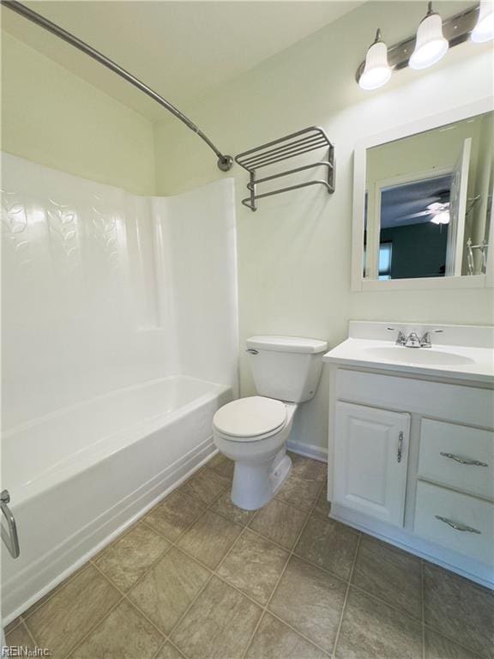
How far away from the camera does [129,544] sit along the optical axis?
3.72 feet

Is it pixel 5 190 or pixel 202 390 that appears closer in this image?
pixel 5 190

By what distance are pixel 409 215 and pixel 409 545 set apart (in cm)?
147

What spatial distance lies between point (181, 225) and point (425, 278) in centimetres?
165

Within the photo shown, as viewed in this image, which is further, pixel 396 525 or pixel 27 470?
pixel 27 470

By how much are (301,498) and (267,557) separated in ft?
1.17

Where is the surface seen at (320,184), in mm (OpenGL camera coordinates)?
(410, 808, -1438)

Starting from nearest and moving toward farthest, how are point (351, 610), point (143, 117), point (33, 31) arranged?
point (351, 610)
point (33, 31)
point (143, 117)

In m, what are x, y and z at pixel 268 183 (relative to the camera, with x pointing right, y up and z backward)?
(0.13, 0.91, -1.61)

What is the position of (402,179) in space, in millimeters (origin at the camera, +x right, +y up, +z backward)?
(764, 735, -1264)

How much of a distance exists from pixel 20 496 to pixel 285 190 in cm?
184

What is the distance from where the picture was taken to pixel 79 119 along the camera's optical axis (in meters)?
1.64

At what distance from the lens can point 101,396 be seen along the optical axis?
5.81ft

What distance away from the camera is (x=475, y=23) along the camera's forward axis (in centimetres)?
100

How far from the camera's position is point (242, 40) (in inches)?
55.0

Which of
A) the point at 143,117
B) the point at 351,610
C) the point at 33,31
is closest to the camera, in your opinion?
the point at 351,610

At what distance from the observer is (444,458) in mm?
907

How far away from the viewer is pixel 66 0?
3.92 feet

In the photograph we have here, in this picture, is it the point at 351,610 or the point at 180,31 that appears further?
the point at 180,31

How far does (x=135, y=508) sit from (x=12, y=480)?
2.15ft

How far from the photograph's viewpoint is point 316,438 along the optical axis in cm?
165

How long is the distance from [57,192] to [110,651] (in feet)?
6.77

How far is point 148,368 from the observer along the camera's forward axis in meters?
2.06
